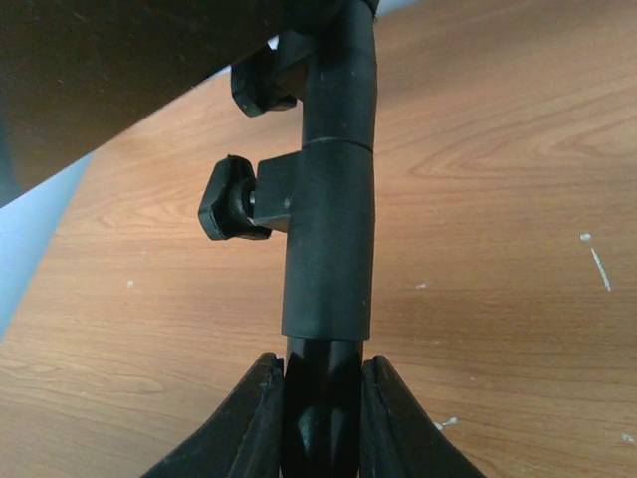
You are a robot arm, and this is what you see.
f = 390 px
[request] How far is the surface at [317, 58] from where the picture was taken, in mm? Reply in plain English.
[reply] The depth is 87mm.
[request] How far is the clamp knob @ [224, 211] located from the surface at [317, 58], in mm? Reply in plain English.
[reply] About 49mm apart.
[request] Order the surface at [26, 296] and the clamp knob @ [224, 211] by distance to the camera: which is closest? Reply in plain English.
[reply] The clamp knob @ [224, 211] is the nearer one.
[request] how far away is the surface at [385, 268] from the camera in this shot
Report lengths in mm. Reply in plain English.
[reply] Depth: 260mm.
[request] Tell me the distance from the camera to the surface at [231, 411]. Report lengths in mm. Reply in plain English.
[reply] 62mm.
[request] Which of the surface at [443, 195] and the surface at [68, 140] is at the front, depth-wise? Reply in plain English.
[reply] The nearer one is the surface at [68, 140].
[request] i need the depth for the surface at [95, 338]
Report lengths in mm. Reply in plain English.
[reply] Looks like 384mm.
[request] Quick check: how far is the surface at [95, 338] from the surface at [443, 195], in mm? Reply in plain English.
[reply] My estimate is 354mm.
